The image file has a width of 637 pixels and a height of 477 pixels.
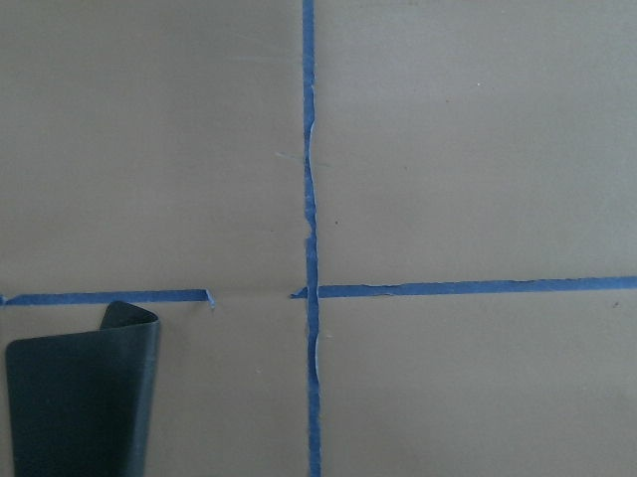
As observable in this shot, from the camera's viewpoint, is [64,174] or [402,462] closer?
[402,462]

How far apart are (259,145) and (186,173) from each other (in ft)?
0.219

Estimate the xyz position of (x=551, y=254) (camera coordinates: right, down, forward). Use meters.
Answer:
(0.188, 0.015, 0.372)

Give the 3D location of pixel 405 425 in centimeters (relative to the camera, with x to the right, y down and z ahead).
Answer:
(6.9, 15.3, 37.1)

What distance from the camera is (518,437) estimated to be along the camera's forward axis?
366 mm

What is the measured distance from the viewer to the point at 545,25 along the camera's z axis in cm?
38.2

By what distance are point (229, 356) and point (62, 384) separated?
0.473 feet

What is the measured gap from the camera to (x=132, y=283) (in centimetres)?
39.1

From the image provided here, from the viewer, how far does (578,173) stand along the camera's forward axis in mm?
374

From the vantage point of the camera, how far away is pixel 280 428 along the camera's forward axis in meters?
0.377

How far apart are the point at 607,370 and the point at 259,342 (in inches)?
11.04

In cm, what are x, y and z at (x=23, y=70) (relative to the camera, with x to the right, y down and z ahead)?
(-26.4, -14.9, 40.8)

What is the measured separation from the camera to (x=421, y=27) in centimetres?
38.8

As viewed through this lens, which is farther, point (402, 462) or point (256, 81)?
point (256, 81)

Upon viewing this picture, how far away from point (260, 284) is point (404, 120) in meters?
0.183

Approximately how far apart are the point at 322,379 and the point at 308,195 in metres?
0.153

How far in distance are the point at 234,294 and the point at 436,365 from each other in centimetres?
17.5

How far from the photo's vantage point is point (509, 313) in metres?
0.371

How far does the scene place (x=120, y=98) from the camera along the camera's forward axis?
1.315 ft

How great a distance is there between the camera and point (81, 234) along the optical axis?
0.396 metres
